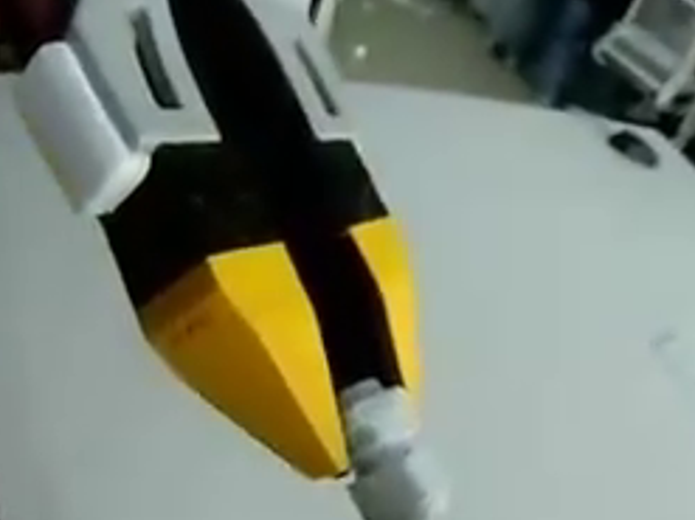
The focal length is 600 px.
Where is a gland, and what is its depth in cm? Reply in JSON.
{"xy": [395, 462], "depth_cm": 11.0}
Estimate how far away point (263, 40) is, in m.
0.131
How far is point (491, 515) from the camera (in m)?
0.351
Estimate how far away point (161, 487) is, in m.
0.280
